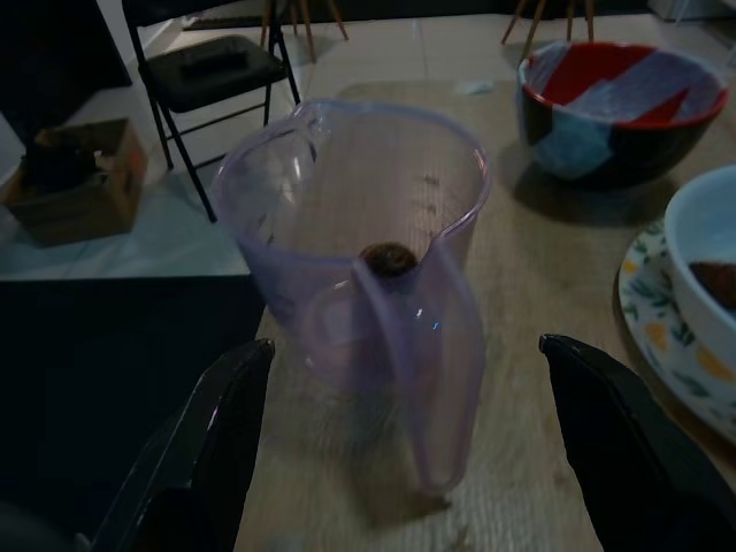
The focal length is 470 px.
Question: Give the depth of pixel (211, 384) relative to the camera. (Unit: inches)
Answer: It's about 3.2 inches away.

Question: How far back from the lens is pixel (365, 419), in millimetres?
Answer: That's 225 millimetres.

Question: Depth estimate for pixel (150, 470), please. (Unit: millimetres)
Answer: Close to 65 millimetres.

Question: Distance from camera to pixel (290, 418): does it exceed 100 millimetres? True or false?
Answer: true

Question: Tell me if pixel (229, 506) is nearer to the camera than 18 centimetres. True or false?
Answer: true

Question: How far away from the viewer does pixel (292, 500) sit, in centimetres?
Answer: It's roughly 20.0 centimetres from the lens.

